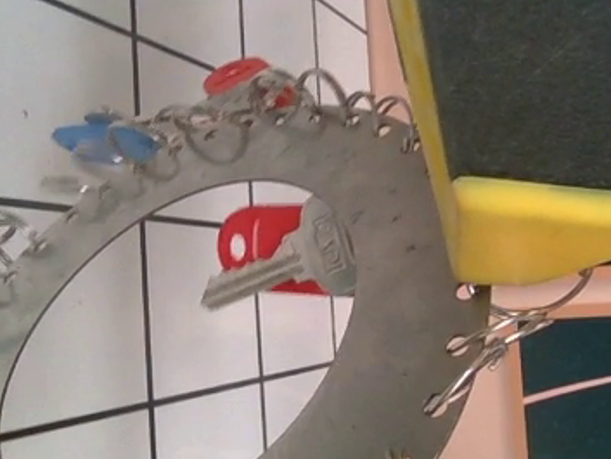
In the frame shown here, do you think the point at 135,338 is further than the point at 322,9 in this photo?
No

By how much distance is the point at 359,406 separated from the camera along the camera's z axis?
131mm

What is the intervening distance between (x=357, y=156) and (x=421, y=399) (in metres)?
0.057

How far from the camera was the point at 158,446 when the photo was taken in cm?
36.8

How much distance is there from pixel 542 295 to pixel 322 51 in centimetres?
28.6

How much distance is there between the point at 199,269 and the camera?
413mm

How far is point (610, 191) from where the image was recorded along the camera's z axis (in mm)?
80

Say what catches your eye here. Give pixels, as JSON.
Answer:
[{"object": "keyring", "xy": [350, 394]}]

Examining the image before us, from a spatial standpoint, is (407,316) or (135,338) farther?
(135,338)

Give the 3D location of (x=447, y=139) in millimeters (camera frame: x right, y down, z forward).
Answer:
(16, -10, 76)

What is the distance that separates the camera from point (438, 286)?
13.3 cm

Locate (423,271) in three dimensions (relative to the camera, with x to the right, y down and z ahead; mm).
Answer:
(24, 8, 136)

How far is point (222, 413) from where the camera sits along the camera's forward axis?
416 millimetres

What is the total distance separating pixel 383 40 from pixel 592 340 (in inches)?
13.84

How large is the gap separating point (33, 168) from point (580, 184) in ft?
0.955

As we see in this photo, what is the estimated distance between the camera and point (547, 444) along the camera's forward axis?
58.1 centimetres

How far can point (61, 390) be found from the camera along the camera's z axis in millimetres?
322

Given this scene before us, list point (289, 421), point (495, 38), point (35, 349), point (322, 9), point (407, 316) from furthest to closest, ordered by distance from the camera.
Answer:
point (322, 9) > point (289, 421) > point (35, 349) > point (407, 316) > point (495, 38)
